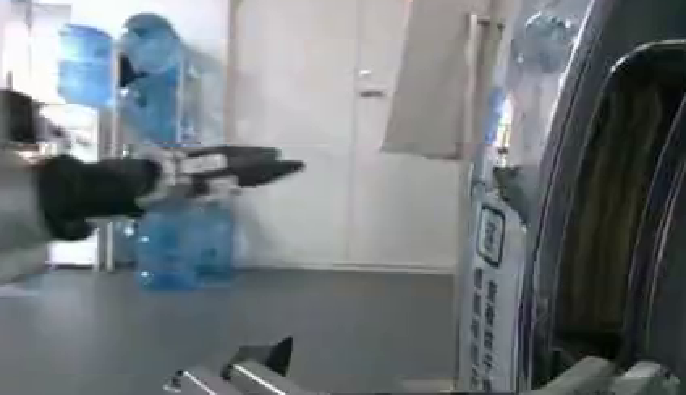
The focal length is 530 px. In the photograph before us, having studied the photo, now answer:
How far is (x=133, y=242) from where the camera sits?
302.2 centimetres

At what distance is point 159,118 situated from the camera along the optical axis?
2.802m

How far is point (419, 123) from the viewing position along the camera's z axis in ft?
4.449

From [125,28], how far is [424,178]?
1817 mm

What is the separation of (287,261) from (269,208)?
13.75 inches

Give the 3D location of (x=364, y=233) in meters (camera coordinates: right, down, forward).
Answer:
(0.143, 0.229, 3.297)

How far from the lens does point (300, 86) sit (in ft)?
10.722

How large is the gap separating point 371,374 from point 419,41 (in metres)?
0.991

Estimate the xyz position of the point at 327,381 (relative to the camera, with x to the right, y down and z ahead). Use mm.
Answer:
(-44, 549, 1568)

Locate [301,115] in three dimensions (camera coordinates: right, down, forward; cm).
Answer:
(-24.4, -49.6, 328.0)

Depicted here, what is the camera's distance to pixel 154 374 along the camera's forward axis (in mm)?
1710

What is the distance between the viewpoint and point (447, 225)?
10.738 ft

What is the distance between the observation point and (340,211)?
10.831ft

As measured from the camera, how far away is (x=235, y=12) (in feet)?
10.436

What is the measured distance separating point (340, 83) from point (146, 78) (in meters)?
1.097

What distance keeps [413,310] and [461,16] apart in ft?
4.785

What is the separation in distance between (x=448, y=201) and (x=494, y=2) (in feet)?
6.637

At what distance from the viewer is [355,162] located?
10.765 ft
